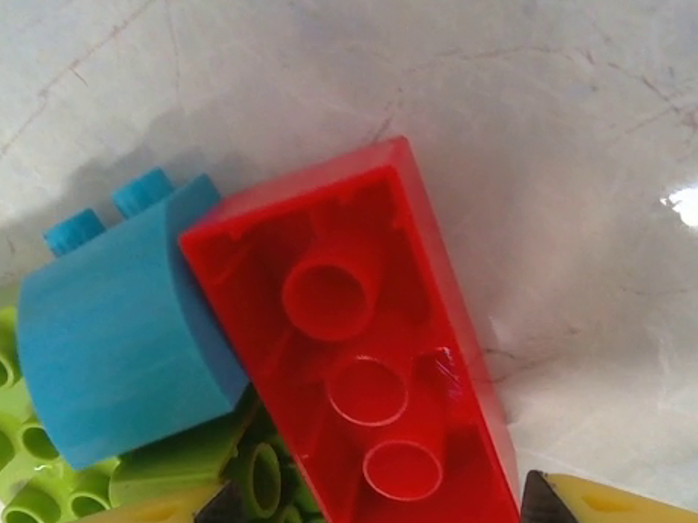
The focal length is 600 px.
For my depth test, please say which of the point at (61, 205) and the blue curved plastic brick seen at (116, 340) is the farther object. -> the point at (61, 205)
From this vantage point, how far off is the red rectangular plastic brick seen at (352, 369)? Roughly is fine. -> 9 centimeters
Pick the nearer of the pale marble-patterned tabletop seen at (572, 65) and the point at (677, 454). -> the pale marble-patterned tabletop seen at (572, 65)
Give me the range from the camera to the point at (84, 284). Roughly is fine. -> 9 centimeters
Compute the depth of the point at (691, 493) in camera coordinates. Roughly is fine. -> 11 centimeters
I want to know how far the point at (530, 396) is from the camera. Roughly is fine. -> 11 centimeters
